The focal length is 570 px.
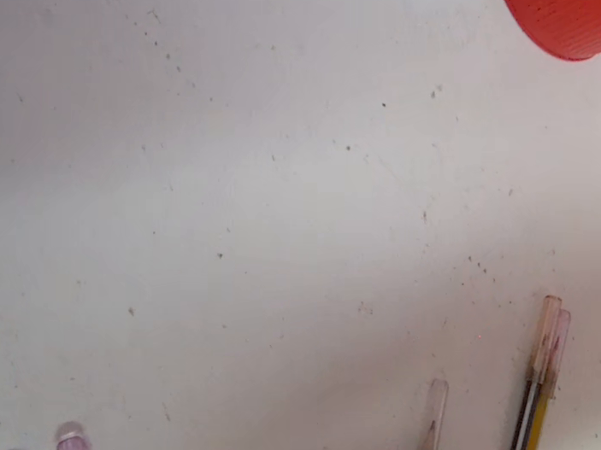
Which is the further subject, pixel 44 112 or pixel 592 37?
pixel 592 37

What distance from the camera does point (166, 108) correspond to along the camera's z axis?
0.779 ft

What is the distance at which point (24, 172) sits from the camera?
220mm

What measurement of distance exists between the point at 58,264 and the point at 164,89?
69mm

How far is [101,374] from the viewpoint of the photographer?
0.220 metres

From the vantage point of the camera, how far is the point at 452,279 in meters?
0.275

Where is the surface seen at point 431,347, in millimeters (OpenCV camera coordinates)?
(63, 55, 267)

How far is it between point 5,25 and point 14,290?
0.079 m

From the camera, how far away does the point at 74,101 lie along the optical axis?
8.97 inches

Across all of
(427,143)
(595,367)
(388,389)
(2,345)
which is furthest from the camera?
(595,367)

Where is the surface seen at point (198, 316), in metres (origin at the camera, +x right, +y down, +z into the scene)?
(-0.035, 0.034, 0.233)

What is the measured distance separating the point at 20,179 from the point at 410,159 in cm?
14.9

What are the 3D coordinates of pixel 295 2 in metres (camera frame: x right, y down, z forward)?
(0.002, -0.084, 0.259)

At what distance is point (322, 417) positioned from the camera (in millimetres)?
245

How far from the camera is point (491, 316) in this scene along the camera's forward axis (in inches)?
11.09

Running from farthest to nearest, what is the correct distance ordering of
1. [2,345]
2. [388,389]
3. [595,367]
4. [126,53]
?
[595,367] → [388,389] → [126,53] → [2,345]

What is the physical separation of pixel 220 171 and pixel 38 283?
0.231 feet

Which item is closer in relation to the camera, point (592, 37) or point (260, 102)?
point (260, 102)

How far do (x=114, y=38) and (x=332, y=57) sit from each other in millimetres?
81

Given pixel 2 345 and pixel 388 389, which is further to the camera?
pixel 388 389

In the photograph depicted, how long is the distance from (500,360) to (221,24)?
0.626 ft

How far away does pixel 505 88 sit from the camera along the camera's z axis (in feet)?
0.973

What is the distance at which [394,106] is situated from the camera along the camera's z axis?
272 millimetres
